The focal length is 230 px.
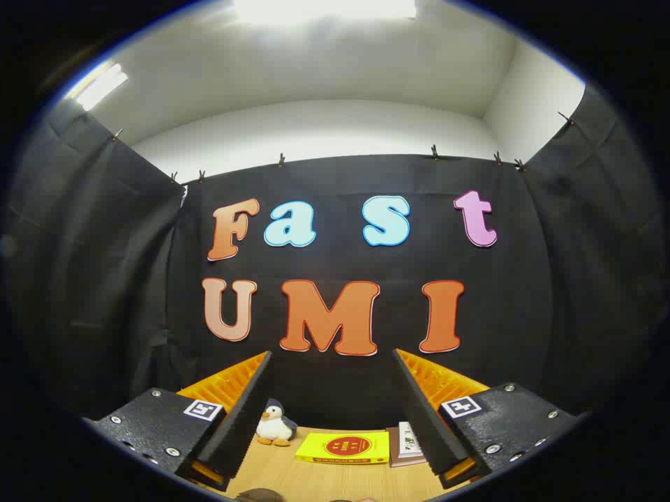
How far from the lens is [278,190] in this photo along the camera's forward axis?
1008mm

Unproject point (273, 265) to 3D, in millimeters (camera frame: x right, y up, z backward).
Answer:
(-247, -65, -893)

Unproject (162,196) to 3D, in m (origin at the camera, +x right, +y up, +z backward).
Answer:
(-1.047, 0.395, -1.077)

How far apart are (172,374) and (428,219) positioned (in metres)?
1.50

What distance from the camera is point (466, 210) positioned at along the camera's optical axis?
2.678 feet

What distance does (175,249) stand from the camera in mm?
1061

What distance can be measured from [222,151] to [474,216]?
5.785 feet

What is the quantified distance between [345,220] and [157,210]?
109.3cm

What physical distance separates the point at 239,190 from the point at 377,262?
799 millimetres

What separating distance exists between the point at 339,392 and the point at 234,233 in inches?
35.12

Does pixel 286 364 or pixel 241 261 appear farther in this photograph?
pixel 241 261

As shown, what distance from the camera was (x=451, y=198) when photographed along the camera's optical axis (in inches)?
33.11

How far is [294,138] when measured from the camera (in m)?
1.45

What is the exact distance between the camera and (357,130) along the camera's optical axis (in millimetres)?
1449

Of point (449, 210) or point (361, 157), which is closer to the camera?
point (449, 210)

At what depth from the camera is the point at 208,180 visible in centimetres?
117.1

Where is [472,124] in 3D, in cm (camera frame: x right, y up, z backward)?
(123.7, 133.0, -147.9)

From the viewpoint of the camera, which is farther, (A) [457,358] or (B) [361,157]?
(B) [361,157]

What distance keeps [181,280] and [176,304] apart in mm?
148

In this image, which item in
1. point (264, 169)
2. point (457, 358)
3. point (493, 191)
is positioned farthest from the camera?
point (264, 169)

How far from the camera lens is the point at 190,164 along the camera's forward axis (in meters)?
1.50

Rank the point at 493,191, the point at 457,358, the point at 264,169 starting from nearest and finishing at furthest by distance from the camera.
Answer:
the point at 457,358, the point at 493,191, the point at 264,169

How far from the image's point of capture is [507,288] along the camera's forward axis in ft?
2.27
